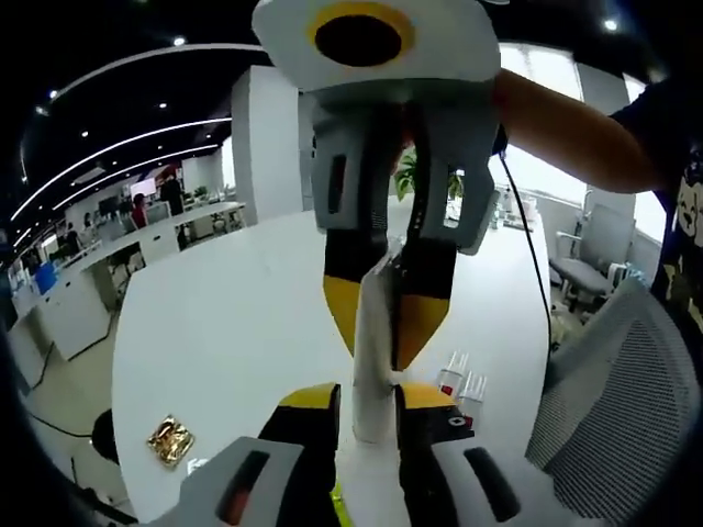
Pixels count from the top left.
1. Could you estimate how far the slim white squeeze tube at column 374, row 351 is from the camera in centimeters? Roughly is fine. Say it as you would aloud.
Ten centimetres.
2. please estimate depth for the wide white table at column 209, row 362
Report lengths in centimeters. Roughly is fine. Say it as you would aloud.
Twenty-eight centimetres.
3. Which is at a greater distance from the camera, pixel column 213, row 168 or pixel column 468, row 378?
Pixel column 213, row 168.
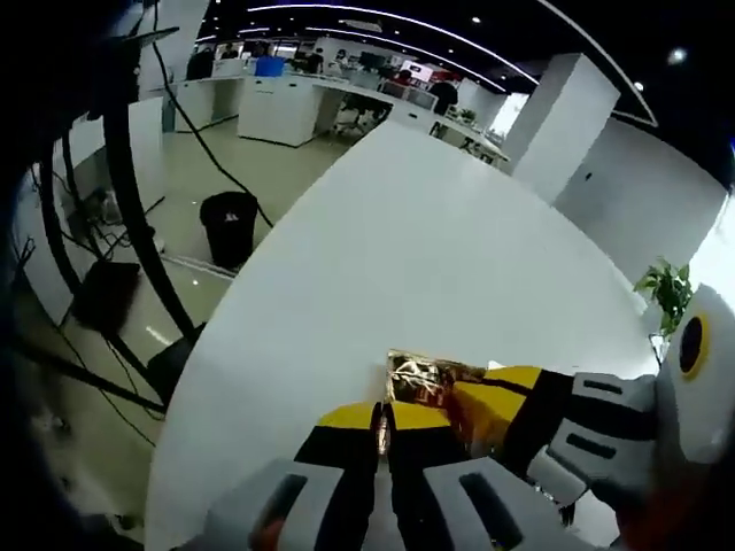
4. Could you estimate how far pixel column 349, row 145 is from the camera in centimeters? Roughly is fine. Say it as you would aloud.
Two hundred fifty-eight centimetres.
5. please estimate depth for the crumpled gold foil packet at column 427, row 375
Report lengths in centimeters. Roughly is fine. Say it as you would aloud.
Thirteen centimetres.
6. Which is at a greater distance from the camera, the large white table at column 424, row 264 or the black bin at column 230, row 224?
The black bin.
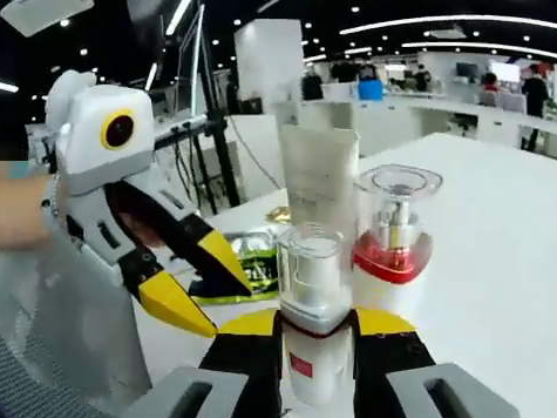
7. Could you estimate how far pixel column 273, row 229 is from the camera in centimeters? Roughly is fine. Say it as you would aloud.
Forty centimetres.
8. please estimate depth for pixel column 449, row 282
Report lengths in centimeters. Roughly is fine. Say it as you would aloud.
Twenty-three centimetres.
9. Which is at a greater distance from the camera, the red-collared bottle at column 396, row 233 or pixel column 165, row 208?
Pixel column 165, row 208.
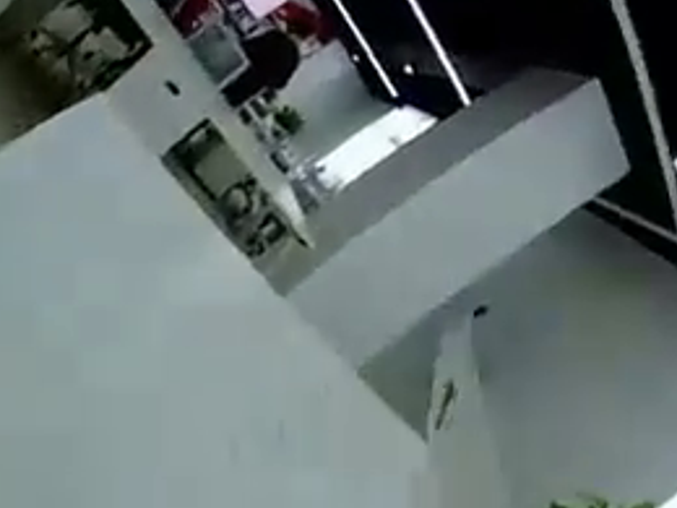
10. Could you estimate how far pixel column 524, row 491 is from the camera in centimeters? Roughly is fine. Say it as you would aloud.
Two hundred fifty-nine centimetres.
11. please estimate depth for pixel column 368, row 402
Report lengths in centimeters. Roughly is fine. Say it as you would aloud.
One hundred twenty-three centimetres.
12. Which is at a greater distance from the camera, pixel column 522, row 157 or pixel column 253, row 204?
Pixel column 253, row 204.
